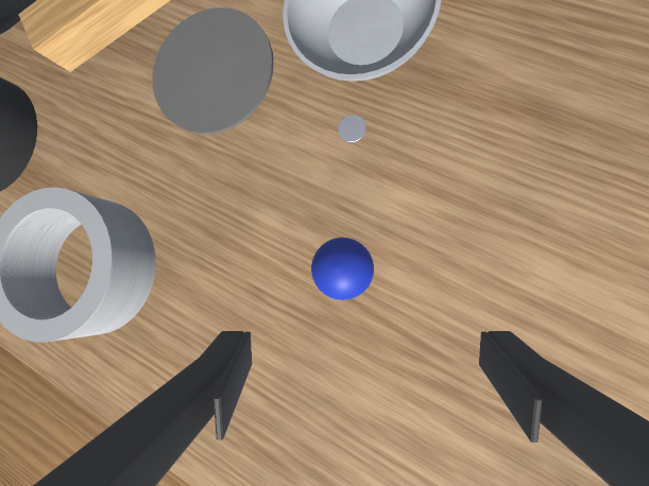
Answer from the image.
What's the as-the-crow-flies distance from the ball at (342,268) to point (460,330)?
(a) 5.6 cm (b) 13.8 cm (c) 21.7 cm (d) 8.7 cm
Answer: (d)
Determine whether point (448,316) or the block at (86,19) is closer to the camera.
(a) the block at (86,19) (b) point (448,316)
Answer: (b)
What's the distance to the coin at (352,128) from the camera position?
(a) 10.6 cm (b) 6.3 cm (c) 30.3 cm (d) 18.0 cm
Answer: (c)
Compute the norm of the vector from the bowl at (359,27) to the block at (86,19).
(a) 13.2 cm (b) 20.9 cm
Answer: (b)
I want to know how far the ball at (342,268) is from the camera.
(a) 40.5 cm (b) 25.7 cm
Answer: (b)
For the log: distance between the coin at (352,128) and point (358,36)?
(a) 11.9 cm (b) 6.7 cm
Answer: (b)
